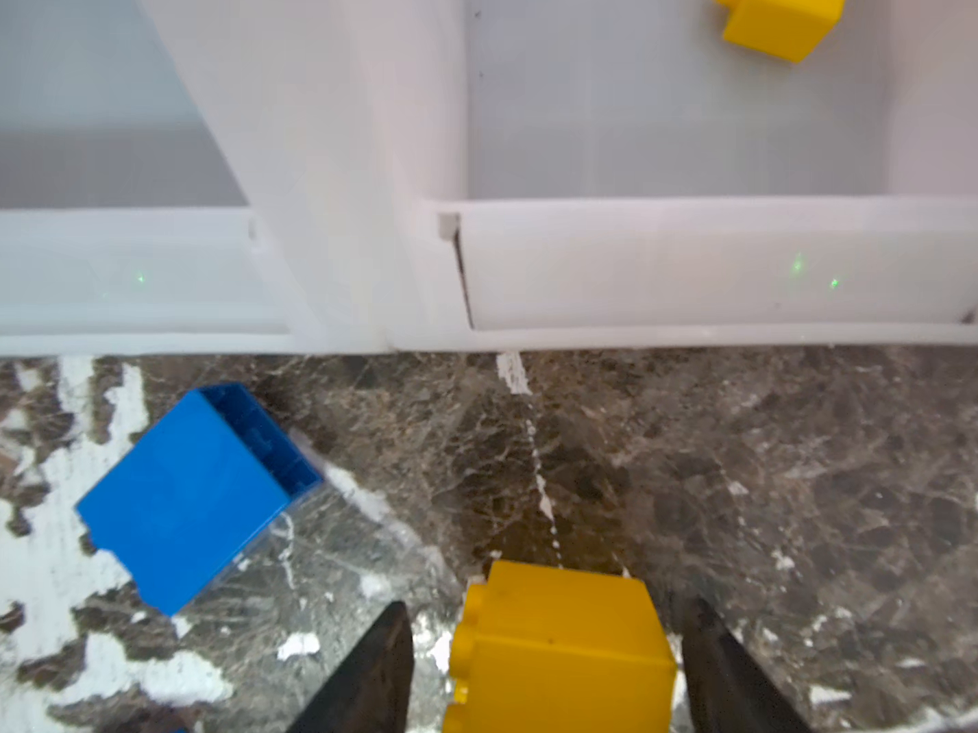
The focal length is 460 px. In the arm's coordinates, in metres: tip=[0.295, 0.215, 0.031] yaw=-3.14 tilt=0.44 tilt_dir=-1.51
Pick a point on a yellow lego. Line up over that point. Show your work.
Yellow lego: at (558, 670)
Spot straight below the gripper: (539, 628)
Error right in the picture ≈ 0.004 m
Error up in the picture ≈ -0.003 m
Picture right, in the arm's axes = (cos(yaw), sin(yaw)) = (cos(-3.14), sin(-3.14)) = (-1.000, -0.002)
Picture up, in the arm's axes = (-sin(yaw), cos(yaw)) = (0.002, -1.000)
Move = error right × picture right + error up × picture up = 0.004 × (-1.000, -0.002) + (-0.003) × (0.002, -1.000) = (-0.004, 0.003) m
Goal = tip + move = (0.295, 0.215) + (-0.004, 0.003) = (0.291, 0.218) m
Distance to move = √((-0.004)² + 0.003²) = 0.005 m
Lined up before moving (within 0.02 m)? 0.005 < 0.02, so yes
